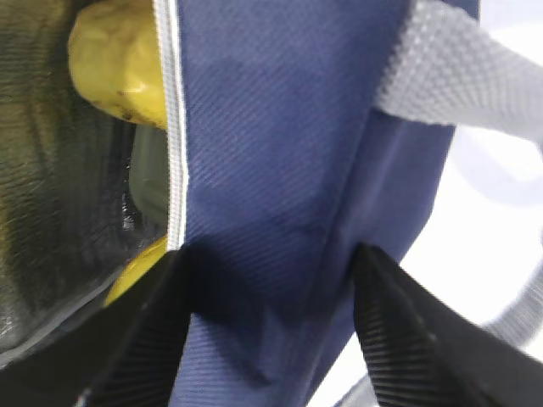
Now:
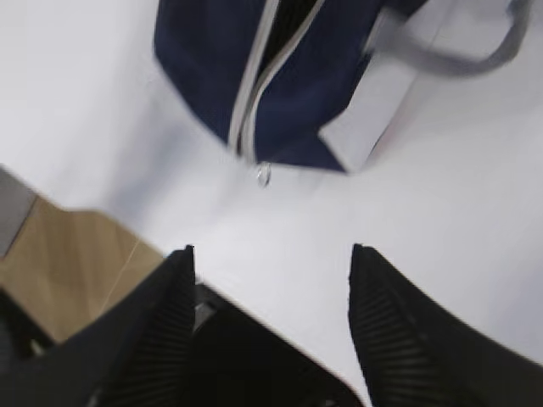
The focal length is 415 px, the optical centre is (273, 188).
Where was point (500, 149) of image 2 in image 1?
out of view
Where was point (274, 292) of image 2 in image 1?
out of view
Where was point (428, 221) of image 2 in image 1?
out of view
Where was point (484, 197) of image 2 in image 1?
out of view
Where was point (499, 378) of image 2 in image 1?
on the gripper
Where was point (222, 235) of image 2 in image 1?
out of view
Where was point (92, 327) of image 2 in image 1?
on the gripper
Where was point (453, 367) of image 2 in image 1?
on the gripper
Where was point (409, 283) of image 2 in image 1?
on the gripper
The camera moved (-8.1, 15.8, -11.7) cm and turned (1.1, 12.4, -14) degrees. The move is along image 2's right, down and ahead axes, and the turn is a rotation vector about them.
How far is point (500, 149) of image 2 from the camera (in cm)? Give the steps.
Match in image 1: out of view, so can't triangulate
Depth ≈ 35.8 cm
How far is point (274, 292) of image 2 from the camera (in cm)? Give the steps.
Match in image 1: out of view, so can't triangulate
Depth ≈ 40.9 cm
